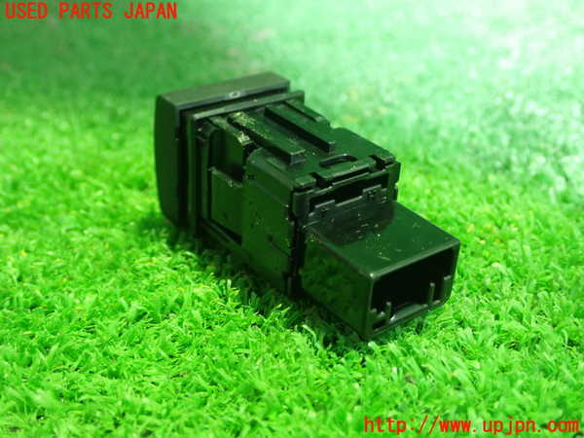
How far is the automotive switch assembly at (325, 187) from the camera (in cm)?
14.7
